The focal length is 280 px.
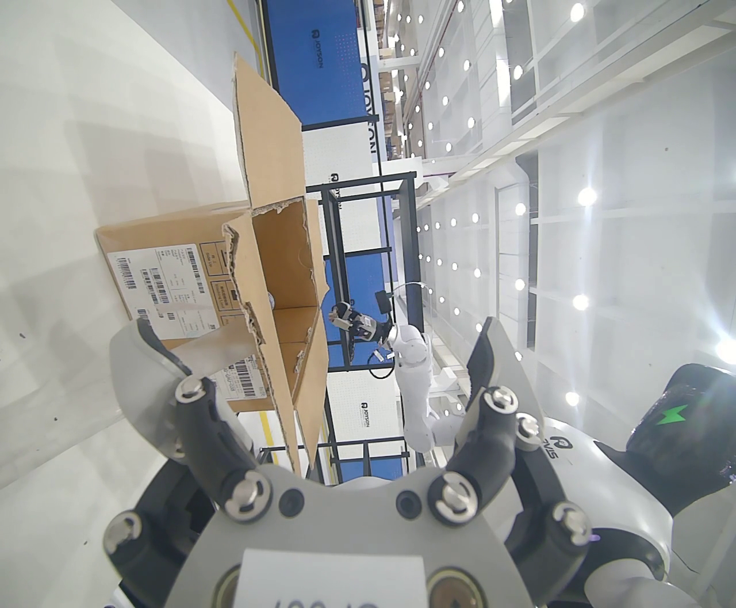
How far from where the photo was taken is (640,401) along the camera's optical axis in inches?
134.60

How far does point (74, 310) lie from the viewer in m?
0.230

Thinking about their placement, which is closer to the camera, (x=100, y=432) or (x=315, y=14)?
(x=100, y=432)

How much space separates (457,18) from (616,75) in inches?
130.68

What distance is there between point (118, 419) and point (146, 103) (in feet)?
1.252

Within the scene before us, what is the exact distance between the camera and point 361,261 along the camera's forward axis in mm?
3281

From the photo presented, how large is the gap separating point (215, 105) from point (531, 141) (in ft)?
18.305

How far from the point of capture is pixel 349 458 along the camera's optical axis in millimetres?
3862

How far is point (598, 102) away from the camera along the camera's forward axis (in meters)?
3.509

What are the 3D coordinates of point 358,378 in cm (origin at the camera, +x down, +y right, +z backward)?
(90.1, 8.8, -357.6)

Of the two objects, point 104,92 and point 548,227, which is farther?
point 548,227

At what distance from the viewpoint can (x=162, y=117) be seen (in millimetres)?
361

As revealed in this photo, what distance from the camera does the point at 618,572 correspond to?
12.33 inches

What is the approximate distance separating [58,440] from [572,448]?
0.675 metres

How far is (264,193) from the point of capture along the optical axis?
28.5 cm

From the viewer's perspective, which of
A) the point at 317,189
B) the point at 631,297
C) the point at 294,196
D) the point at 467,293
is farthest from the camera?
the point at 467,293

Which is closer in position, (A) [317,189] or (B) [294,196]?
(B) [294,196]

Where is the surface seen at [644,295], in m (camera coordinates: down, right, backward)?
(-0.180, 3.776, -3.296)

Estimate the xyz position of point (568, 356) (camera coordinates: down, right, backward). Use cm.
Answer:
(76.1, 352.2, -432.0)

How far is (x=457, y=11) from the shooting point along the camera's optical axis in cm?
456.2

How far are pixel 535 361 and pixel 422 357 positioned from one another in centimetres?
526.4

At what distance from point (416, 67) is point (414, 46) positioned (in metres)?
0.399

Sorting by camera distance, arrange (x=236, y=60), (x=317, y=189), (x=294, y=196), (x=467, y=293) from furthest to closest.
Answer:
(x=467, y=293), (x=317, y=189), (x=294, y=196), (x=236, y=60)
